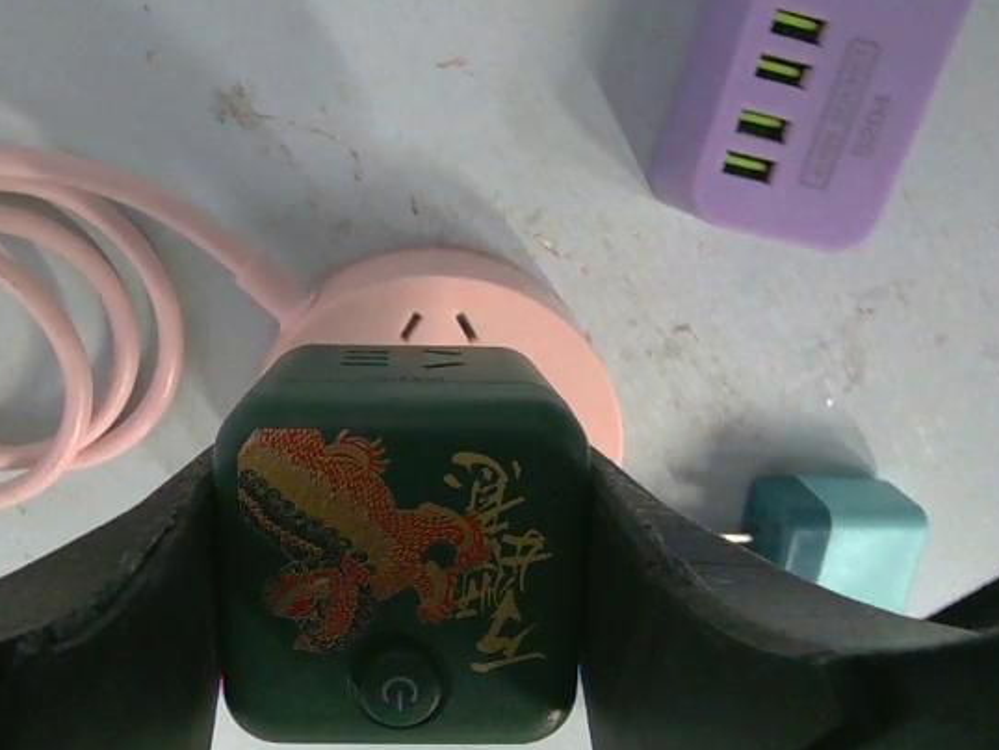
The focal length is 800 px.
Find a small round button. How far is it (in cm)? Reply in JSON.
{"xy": [400, 678], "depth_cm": 11.9}
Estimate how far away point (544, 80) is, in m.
0.205
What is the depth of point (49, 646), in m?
0.066
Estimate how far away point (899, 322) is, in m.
0.234
